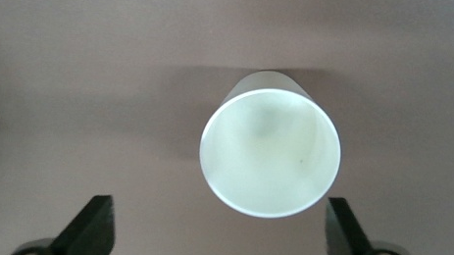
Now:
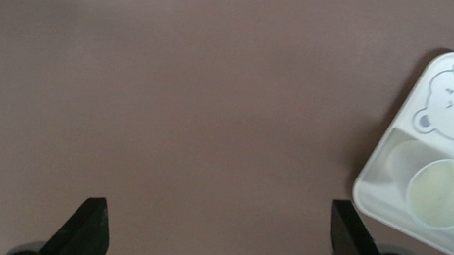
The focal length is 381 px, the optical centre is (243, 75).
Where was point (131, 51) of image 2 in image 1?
[300, 30]
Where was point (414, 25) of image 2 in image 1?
out of view
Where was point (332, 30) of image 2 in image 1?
out of view
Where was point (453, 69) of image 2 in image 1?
out of view
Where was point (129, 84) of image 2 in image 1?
[313, 81]
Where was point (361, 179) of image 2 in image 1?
out of view
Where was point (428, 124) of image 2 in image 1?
out of view
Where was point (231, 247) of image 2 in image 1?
out of view
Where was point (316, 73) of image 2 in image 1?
out of view
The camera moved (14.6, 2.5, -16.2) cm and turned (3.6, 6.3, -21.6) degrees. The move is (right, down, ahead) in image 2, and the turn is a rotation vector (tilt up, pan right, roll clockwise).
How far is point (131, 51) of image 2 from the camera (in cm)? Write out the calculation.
In image 1: (300, 30)
Lens distortion: small
Without the rotation = (300, 30) rotated by (-3.6, -6.3, 21.6) degrees = (266, 70)
Disparity in x = 266 − 131 = 135 px
Pixels from centre = 266 − 243 = 23 px
Depth = (focal length × move right − pixels from centre × move ahead) / disparity = (381 × 14.6 − 23 × (-16.2)) / 135 = (5562.6 − (-372.6)) / 135 = 5935.2 / 135 = 44.0 cm
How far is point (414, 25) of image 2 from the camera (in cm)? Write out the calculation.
In image 1: out of view, so can't triangulate
Estimated depth ≈ 43.1 cm
